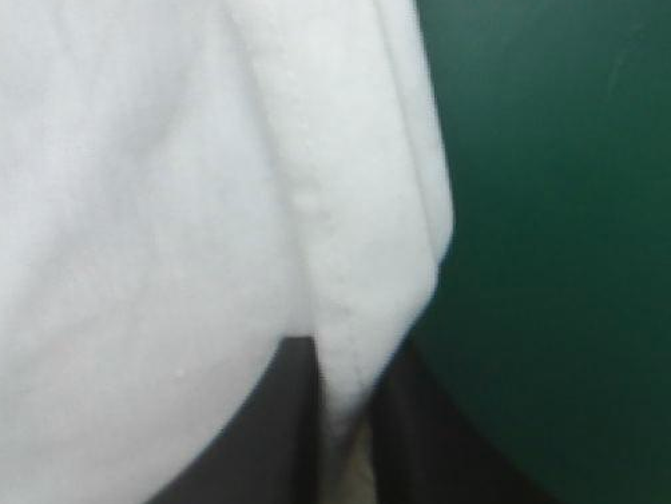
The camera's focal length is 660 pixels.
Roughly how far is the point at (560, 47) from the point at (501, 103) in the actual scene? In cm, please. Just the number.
1.1
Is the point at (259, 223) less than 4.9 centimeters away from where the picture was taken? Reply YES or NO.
NO.
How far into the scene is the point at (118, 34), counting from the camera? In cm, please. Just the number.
9.3
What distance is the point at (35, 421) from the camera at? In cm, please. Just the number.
11.6
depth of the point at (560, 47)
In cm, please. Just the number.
9.0
